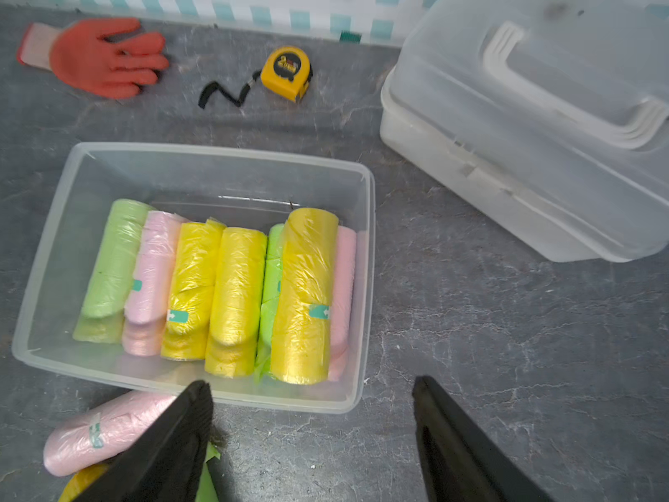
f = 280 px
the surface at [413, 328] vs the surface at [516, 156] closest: the surface at [516, 156]
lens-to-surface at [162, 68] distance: 365 mm
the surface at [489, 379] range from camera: 314 mm
